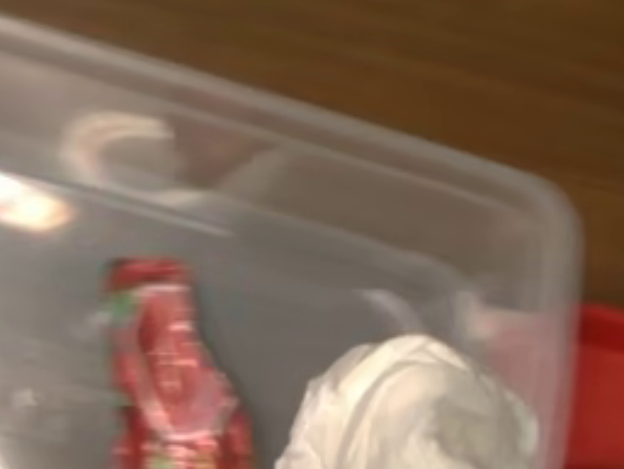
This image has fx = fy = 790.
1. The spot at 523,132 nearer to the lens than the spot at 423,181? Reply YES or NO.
NO
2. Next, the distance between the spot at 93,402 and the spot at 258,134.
12.5 centimetres
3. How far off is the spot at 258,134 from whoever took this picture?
25.9 centimetres
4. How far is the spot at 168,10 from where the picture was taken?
37.3 centimetres
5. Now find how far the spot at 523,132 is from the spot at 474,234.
10.9 centimetres
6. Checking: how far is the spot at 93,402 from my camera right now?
30.7 centimetres
